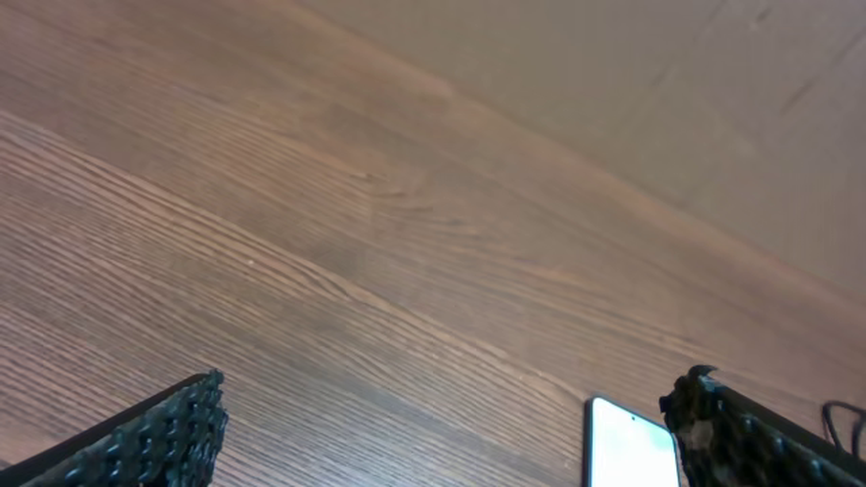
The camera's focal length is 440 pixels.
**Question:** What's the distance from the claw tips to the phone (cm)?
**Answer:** about 29.7 cm

